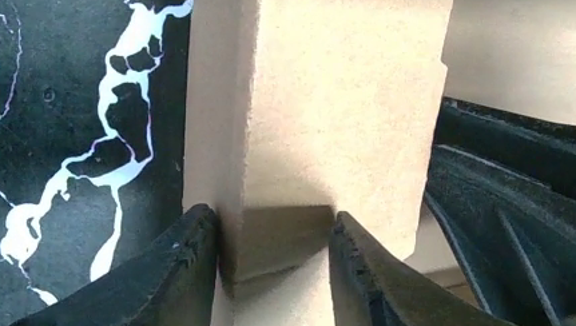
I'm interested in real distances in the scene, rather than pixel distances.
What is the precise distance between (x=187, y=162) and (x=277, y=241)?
0.046 meters

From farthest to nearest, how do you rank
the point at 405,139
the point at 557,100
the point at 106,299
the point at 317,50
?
the point at 557,100 → the point at 405,139 → the point at 317,50 → the point at 106,299

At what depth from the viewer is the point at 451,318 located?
0.265ft

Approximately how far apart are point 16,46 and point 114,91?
0.097 ft

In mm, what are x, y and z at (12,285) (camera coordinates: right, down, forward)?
(-87, 39, 181)

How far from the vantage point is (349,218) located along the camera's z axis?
0.141 metres

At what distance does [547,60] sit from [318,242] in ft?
0.508

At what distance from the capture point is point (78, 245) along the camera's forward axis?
18.6 centimetres

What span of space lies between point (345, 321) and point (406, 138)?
0.181 feet

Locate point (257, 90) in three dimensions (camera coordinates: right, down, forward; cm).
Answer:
(-0.6, -1.5, 12.2)

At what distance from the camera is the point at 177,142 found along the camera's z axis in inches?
7.38

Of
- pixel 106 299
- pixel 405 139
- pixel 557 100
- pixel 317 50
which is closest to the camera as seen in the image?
pixel 106 299

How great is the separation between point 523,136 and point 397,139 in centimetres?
5.1

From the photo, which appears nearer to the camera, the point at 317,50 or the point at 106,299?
the point at 106,299

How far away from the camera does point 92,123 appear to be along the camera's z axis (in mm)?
174

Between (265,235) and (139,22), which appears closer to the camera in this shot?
(265,235)

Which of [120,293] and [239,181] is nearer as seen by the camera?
[120,293]

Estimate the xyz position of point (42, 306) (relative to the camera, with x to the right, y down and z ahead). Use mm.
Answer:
(-80, 47, 188)

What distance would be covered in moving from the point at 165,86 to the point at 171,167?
28mm

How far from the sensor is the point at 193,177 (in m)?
0.168

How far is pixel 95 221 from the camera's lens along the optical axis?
185mm

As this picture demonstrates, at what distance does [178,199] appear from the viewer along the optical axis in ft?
0.640

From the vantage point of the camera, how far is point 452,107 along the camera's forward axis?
18.9 cm
